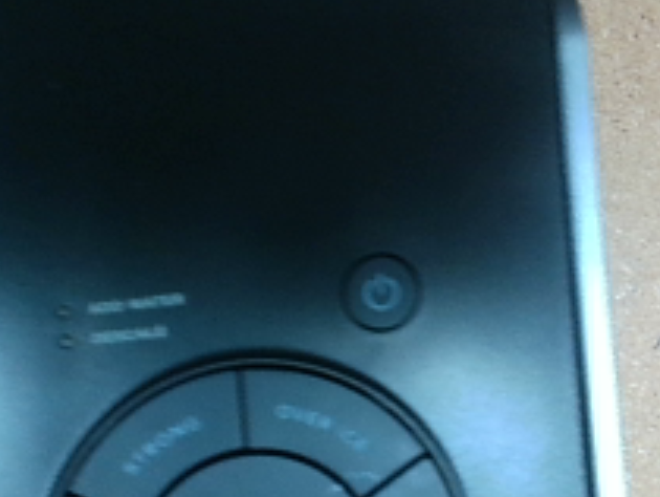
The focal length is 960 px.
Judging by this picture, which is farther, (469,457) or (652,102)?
(652,102)

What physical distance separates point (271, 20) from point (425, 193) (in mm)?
37

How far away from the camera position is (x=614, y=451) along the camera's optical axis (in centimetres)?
15.8

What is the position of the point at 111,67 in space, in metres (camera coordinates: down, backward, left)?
(-0.028, -0.150, 0.034)

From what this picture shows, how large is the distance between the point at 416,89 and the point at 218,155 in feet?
0.109

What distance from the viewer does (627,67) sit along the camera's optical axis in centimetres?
46.7

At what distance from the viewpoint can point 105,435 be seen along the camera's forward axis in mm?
151

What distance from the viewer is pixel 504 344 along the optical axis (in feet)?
0.512

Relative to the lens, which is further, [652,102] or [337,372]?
[652,102]

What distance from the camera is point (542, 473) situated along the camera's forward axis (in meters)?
0.157

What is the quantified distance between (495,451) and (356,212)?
0.145ft

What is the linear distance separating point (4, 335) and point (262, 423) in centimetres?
4.3

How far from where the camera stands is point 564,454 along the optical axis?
157 mm

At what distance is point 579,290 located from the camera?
0.515 ft

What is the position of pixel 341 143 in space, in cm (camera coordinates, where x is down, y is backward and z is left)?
(-1.7, -15.3, -0.2)

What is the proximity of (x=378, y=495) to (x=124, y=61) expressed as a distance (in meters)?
0.080

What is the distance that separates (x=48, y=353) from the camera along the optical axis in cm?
15.0

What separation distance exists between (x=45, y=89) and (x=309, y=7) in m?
0.043

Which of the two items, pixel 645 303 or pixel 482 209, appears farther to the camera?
pixel 645 303

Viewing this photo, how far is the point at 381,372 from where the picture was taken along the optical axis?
0.154 m

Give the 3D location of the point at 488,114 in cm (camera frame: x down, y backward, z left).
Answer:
(-2.1, -15.5, -2.5)
